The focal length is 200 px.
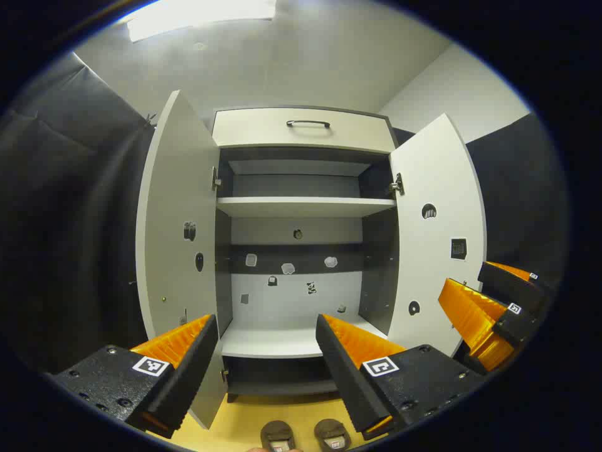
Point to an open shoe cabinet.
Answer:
(299, 208)

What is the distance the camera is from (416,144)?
35.3 cm

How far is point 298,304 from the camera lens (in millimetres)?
691

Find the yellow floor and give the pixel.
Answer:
(244, 418)

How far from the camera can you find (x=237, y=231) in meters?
0.674

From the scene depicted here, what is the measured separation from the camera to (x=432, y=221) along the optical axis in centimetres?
34.0

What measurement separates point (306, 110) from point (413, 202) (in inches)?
14.90

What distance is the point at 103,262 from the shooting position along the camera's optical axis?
41.2 cm

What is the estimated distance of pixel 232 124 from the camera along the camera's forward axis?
442mm

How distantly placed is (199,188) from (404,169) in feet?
1.511

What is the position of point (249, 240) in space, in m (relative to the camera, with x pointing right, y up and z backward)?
(-0.180, -0.056, -0.681)

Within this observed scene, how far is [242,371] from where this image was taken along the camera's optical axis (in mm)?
464

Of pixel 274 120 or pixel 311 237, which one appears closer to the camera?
pixel 274 120

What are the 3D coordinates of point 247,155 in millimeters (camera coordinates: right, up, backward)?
(-141, 222, -506)

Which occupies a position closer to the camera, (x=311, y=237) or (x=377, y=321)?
(x=377, y=321)

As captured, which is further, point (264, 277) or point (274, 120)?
point (264, 277)

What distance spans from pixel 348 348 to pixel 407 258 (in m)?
0.396

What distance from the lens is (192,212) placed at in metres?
0.319

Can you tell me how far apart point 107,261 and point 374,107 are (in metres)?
2.534
